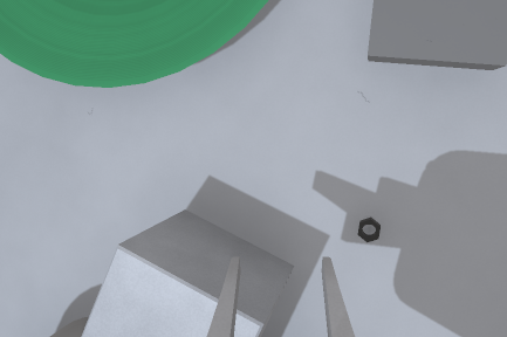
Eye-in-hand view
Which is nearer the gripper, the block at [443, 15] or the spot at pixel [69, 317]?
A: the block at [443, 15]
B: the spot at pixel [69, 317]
A
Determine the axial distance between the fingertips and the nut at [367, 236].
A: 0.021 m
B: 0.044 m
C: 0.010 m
B
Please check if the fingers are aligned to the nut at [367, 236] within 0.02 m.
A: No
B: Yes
A
